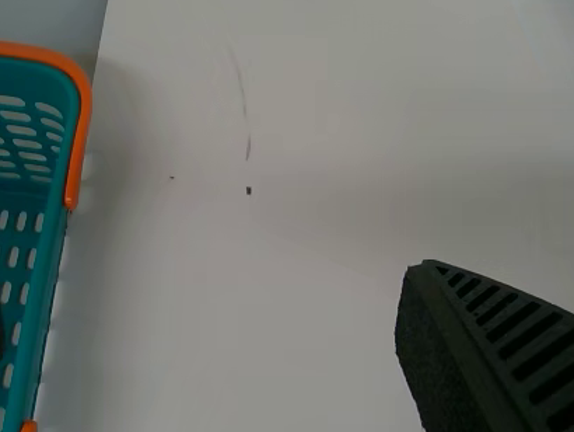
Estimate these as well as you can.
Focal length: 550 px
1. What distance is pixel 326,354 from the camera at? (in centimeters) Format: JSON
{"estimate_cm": 37.0}
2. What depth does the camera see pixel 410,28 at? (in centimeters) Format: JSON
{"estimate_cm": 49.3}
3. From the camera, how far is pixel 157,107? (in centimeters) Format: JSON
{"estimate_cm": 42.6}
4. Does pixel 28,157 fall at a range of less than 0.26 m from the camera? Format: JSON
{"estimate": false}
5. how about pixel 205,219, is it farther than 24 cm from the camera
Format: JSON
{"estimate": true}
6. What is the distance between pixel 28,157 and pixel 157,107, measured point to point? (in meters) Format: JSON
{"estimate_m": 0.143}
